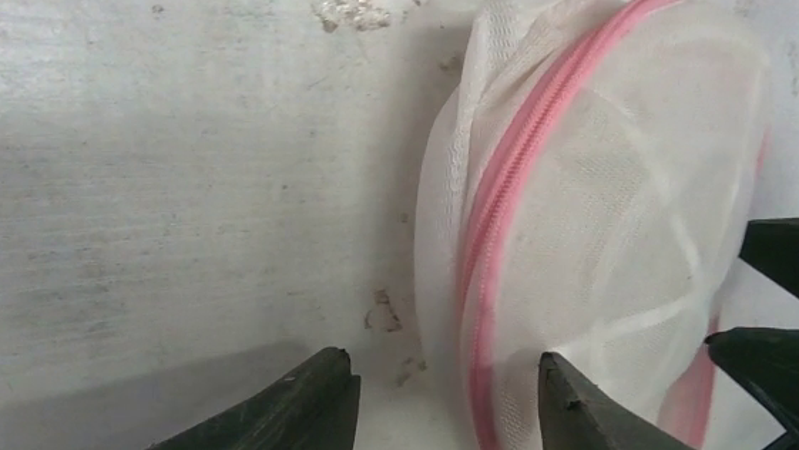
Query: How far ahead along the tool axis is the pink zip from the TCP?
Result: 2.9 cm
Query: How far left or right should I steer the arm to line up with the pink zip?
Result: right 1.5 cm
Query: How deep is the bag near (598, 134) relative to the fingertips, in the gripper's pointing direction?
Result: 4.3 cm
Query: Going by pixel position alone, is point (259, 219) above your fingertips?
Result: yes
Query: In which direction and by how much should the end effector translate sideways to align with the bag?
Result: right 3.7 cm
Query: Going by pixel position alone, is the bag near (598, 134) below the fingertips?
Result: no
